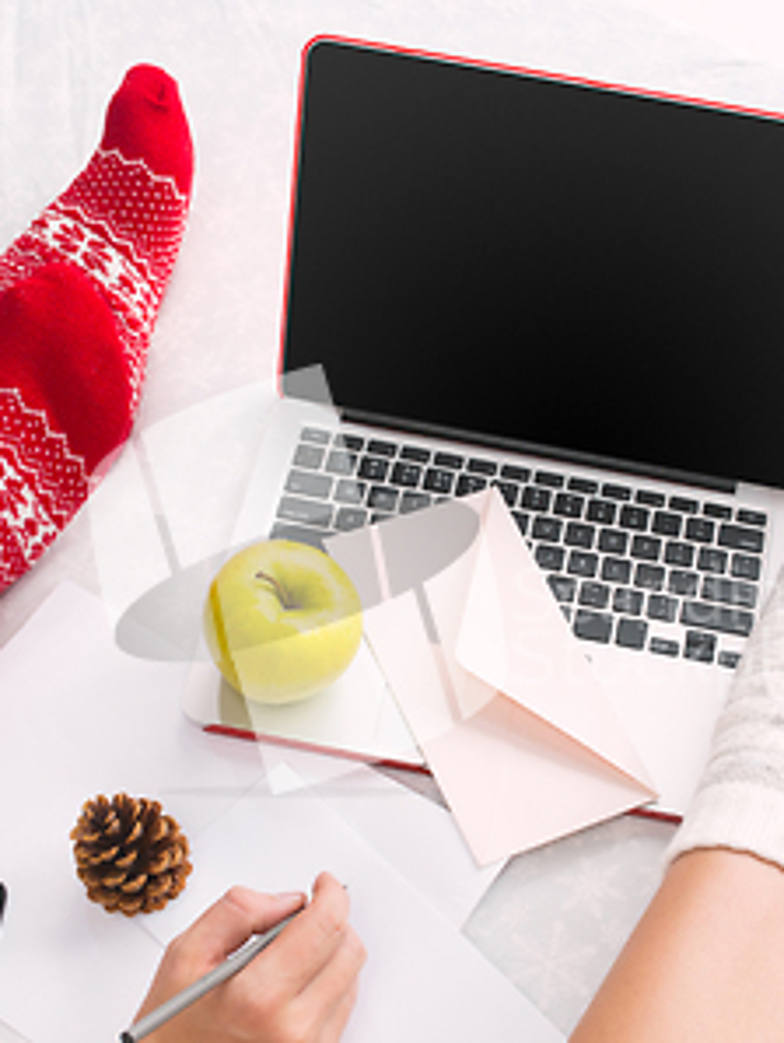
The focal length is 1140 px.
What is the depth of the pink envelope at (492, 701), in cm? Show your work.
Opposite edges: (410, 515), (569, 834)
Physical size: about 21.2 cm
Size in pixels = sqrt((569 - 410)^2 + (834 - 515)^2) = 356 px
Distance = focal length * physical size / size in pixels = 1140 * 21.2 / 356 = 67.9 cm
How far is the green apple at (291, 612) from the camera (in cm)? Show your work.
Opposite edges: (282, 539), (282, 704)
Physical size: about 9.5 cm
Size in pixels = 704 - 539 = 165 px
Distance = focal length * physical size / size in pixels = 1140 * 9.5 / 165 = 65.6 cm
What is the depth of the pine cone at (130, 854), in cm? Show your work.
Opposite edges: (127, 793), (127, 917)
Physical size: about 6.5 cm
Size in pixels = 917 - 793 = 124 px
Distance = focal length * physical size / size in pixels = 1140 * 6.5 / 124 = 59.8 cm
